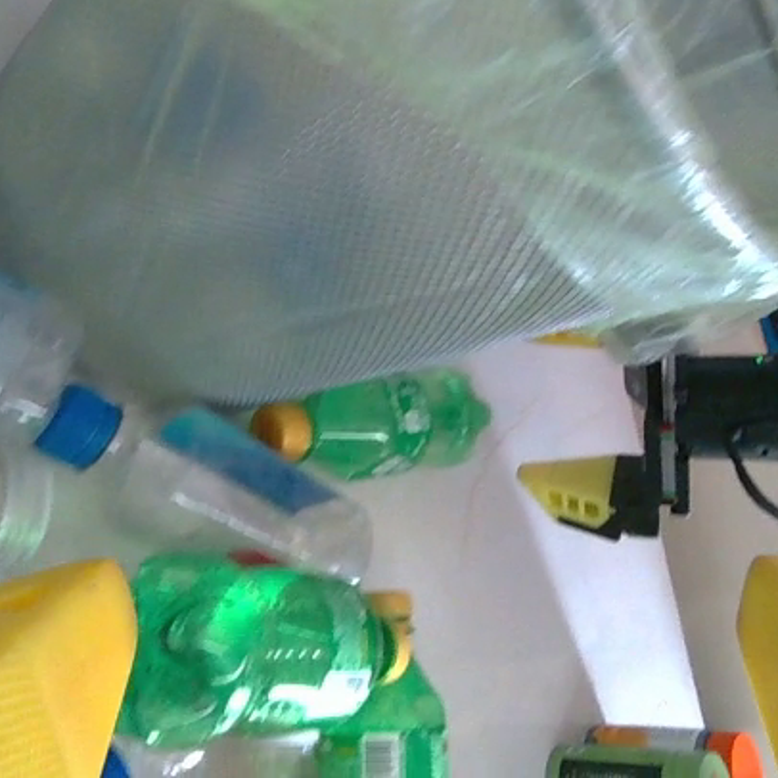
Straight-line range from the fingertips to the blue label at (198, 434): 252 mm.
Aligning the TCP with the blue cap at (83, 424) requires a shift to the left.
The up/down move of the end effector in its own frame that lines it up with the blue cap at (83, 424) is 92 mm down.
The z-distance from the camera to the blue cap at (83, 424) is 292 mm.
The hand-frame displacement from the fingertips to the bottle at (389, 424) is 21 mm to the left, 151 mm down and 264 mm forward.
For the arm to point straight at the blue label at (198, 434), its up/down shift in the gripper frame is 114 mm down.
